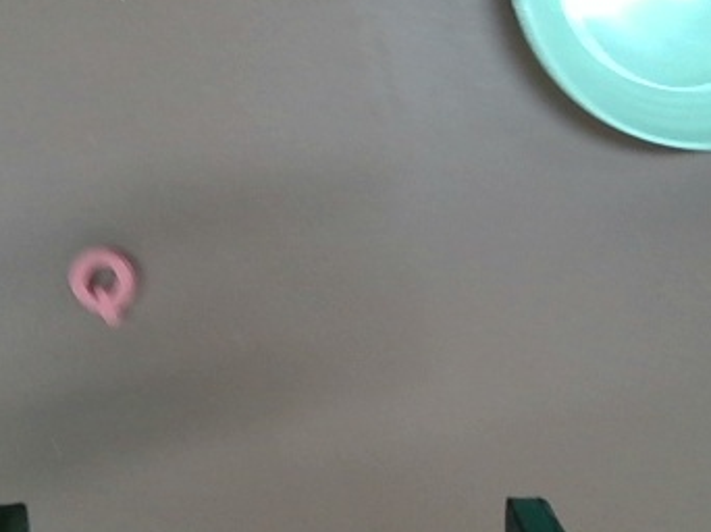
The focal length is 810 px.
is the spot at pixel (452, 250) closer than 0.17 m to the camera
No.

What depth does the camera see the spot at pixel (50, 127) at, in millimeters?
About 408 mm from the camera.

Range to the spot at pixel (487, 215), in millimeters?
421 mm or so.

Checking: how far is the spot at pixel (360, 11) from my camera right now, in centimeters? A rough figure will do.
I'd estimate 40 cm.

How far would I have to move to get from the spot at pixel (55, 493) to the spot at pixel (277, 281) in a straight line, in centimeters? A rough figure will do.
My estimate is 17 cm.

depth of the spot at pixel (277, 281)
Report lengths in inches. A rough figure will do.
Roughly 17 in.

